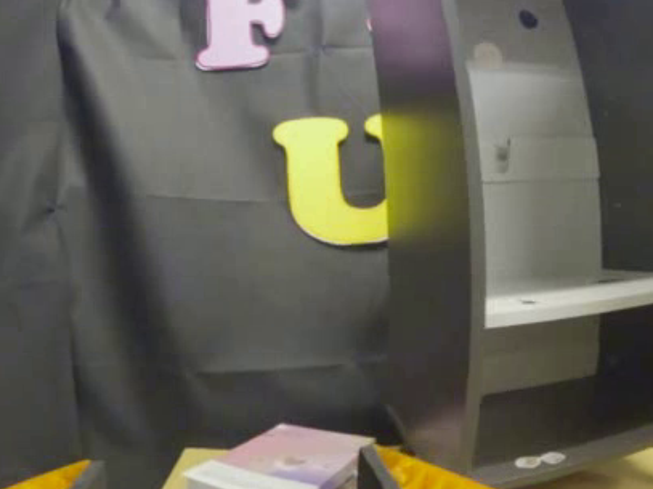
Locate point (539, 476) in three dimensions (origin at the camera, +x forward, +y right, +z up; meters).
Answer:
(0.494, 0.255, -0.301)

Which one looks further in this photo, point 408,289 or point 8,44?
point 8,44

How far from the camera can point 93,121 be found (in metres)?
1.060

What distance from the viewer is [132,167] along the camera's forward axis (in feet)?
3.517

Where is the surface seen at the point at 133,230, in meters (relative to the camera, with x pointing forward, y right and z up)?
(1.049, -0.413, 0.031)

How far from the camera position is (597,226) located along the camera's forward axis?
820mm

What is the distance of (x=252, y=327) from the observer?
105.9 centimetres

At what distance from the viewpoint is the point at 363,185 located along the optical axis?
1152 mm

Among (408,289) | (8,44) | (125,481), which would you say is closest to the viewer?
(408,289)

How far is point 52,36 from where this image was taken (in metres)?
1.057

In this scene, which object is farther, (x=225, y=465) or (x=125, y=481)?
(x=125, y=481)

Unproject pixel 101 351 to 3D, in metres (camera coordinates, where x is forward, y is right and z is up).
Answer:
(1.031, -0.481, -0.282)

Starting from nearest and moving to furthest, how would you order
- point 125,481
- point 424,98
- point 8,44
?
point 424,98
point 8,44
point 125,481

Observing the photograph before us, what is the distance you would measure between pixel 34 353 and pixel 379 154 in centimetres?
89.7

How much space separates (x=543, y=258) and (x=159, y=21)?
3.635ft

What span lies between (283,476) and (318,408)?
45.2 centimetres

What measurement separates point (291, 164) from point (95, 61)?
0.569 metres

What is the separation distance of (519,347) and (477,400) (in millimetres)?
330

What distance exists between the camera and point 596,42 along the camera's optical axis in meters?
0.754

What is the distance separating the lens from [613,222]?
0.791 meters

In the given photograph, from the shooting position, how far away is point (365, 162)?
1.160 metres

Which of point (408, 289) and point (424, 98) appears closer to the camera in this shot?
point (424, 98)

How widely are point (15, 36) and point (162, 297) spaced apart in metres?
0.751
